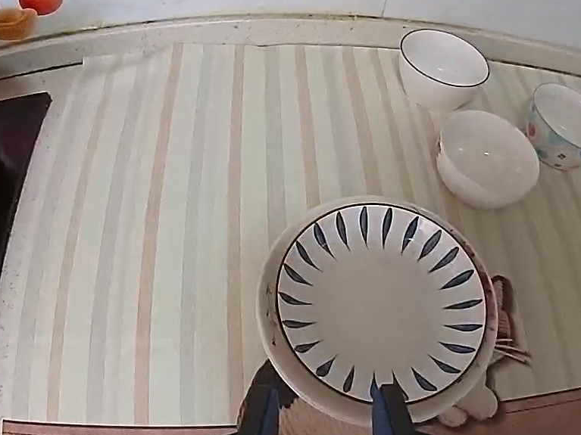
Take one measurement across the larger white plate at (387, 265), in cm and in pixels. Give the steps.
Physical size ≈ 19.4 cm
Opposite edges: (259, 316), (494, 303)
Size in the image = √((494 - 259)² + (316 - 303)²) = 235 px
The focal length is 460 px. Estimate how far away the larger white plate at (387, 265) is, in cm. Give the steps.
Depth = focal length · physical size / size in the image = 460 · 19.4 / 235 = 38.0 cm
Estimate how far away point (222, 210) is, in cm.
42.9
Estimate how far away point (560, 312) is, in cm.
42.0
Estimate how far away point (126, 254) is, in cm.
39.9
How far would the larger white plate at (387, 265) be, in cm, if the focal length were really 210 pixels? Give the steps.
Depth = focal length · physical size / size in the image = 210 · 19.4 / 235 = 17.3 cm
